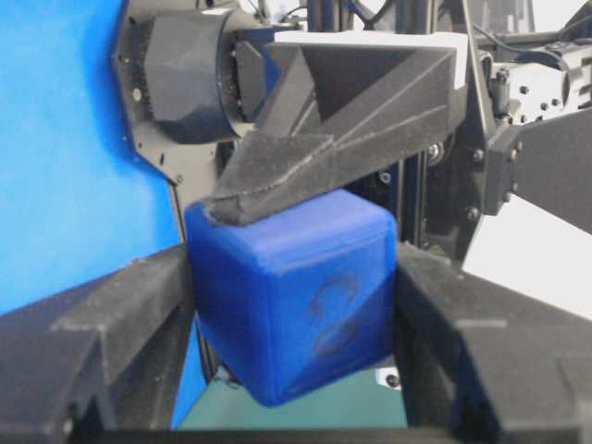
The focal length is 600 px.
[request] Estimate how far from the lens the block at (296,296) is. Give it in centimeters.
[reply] 12.4cm
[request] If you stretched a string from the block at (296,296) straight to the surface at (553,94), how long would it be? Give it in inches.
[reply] 10.9in
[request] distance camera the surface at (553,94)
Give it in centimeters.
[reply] 34.1cm
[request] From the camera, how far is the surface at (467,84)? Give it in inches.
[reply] 7.4in
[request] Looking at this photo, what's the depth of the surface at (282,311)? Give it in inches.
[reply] 4.8in
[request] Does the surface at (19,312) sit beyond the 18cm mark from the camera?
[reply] No
